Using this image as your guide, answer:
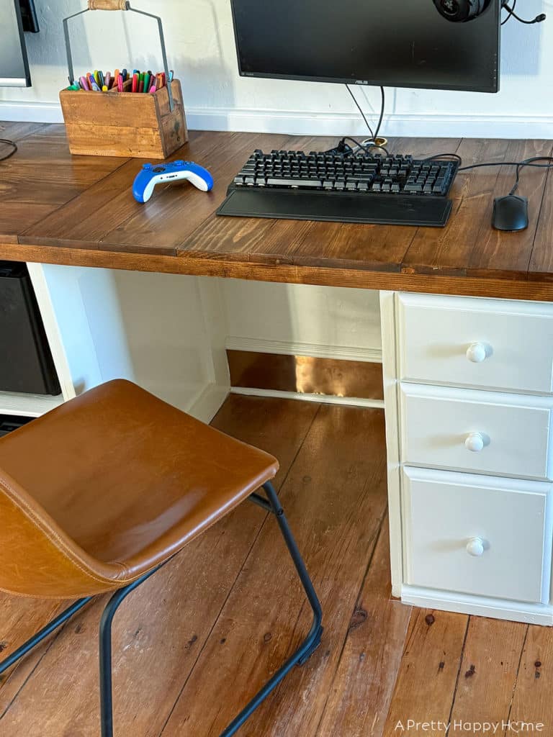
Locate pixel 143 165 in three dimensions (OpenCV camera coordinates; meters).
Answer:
(-0.27, -0.41, 1.71)

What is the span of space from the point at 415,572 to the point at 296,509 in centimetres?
38

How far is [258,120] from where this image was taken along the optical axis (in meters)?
1.86

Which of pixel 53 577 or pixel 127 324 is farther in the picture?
pixel 127 324

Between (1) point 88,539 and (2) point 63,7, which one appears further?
(2) point 63,7

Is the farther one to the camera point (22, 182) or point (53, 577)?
point (22, 182)

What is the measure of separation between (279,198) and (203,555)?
2.62 ft

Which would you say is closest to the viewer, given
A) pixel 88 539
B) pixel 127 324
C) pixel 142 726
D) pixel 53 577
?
pixel 53 577

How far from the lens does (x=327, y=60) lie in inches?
62.4

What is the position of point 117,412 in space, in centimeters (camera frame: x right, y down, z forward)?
(-29, 8, 152)

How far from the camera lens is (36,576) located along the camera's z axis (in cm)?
102

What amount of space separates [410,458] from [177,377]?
30.6 inches

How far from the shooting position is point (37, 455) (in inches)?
56.2

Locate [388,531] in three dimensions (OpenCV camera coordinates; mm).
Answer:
(248, 362, 1861)

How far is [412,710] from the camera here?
1.46 meters

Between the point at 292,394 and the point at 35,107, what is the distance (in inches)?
38.5

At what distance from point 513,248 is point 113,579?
0.75m

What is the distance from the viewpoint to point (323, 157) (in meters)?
1.57

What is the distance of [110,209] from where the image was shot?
5.04 feet

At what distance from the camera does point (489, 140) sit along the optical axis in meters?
1.72

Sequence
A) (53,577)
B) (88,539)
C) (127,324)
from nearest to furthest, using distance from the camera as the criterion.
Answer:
(53,577) < (88,539) < (127,324)

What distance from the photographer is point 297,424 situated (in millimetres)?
2188

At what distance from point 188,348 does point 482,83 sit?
3.17 feet
